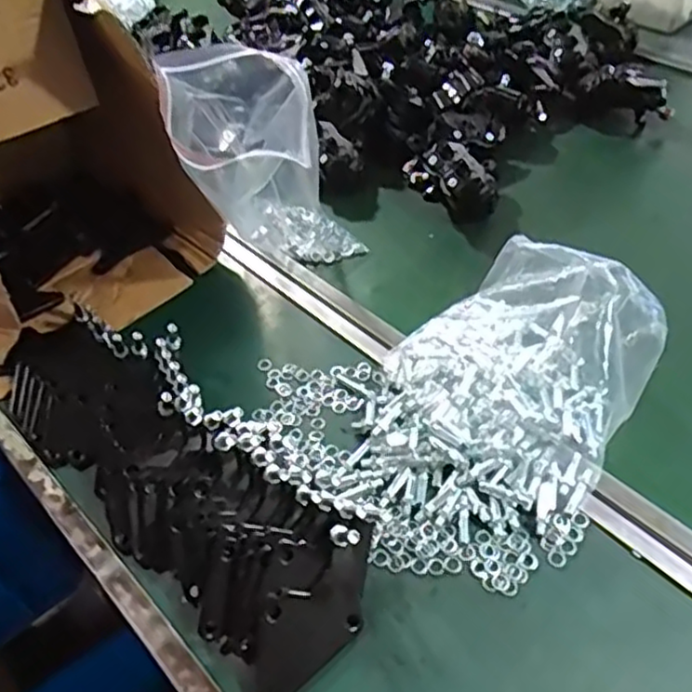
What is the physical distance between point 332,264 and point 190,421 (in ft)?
0.85

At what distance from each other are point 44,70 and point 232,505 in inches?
16.22

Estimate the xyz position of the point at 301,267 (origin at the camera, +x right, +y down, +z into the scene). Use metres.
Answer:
(-0.046, -0.082, 0.741)

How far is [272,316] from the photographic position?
2.292 ft

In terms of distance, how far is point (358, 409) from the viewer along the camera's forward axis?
1.966ft

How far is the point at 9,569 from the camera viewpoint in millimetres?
715

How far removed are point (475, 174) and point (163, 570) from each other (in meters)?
0.49

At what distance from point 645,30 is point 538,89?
28.9 cm

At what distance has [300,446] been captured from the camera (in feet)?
1.92

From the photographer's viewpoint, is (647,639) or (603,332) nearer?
(647,639)

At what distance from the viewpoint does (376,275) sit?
728 millimetres

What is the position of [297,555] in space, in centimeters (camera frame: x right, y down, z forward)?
(-3.3, 14.2, 48.1)

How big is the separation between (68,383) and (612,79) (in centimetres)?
70.8

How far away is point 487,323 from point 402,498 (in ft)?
0.57

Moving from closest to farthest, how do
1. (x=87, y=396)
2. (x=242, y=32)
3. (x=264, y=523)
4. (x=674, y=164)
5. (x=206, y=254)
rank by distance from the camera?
(x=264, y=523)
(x=87, y=396)
(x=206, y=254)
(x=674, y=164)
(x=242, y=32)

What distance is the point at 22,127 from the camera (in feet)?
2.14

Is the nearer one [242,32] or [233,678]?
[233,678]

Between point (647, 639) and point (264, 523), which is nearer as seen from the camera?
point (647, 639)

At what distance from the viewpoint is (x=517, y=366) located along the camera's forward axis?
58.9cm

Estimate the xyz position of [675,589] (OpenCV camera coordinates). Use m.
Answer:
(0.222, 0.164, 0.478)

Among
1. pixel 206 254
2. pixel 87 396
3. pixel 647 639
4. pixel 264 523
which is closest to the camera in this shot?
pixel 647 639

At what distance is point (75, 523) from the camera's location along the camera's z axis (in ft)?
1.83

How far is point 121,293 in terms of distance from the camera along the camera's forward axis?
73.1cm
